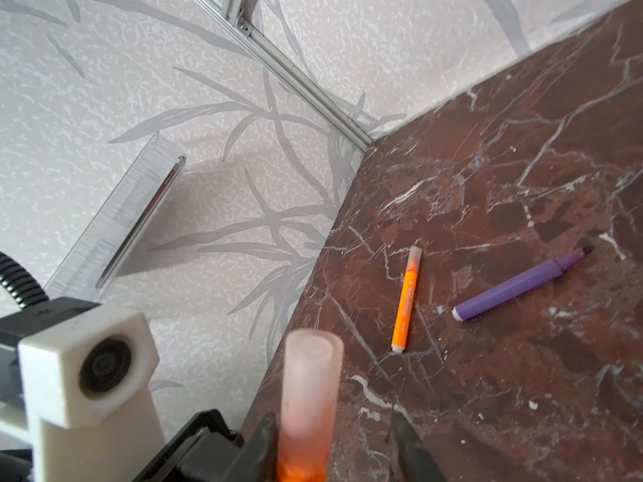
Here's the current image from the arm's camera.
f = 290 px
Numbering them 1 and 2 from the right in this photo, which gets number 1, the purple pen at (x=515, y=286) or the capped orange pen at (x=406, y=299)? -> the purple pen
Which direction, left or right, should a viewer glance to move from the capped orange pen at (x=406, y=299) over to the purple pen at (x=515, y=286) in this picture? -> right
